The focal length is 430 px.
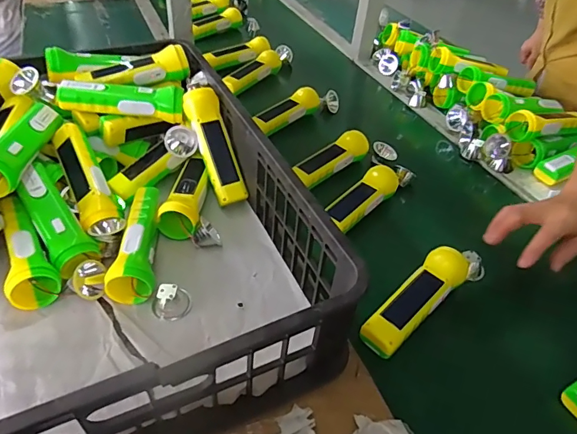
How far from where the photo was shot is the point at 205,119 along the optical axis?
0.581m

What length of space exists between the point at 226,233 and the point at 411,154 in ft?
1.578

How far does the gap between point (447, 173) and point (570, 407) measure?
451mm

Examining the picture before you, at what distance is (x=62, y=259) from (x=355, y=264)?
321mm

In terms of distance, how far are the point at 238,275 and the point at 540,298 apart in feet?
1.441

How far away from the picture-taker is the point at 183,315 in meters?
0.485

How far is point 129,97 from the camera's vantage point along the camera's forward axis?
573mm

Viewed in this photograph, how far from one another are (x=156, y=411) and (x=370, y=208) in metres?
0.387

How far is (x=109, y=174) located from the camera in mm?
613

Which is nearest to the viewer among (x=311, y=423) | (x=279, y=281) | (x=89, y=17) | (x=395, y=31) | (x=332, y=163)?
(x=311, y=423)

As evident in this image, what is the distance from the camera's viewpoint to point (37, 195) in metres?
0.520

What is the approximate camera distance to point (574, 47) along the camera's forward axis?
827 mm

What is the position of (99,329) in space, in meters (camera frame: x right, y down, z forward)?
(-0.200, 0.119, 0.459)

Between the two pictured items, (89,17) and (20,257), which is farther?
(89,17)

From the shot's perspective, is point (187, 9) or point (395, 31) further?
point (395, 31)

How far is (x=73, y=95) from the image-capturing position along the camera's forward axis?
55.7cm

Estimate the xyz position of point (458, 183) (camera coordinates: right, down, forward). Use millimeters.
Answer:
(308, -61, 787)

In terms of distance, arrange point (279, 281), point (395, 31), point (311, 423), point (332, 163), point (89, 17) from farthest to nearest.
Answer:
point (89, 17), point (395, 31), point (332, 163), point (279, 281), point (311, 423)

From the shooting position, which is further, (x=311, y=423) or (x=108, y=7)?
(x=108, y=7)

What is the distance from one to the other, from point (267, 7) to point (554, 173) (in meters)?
1.307

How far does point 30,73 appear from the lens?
570 millimetres

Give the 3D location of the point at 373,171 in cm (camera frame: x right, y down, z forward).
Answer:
(12.6, -6.7, 64.1)

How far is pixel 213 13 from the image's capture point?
102.8cm
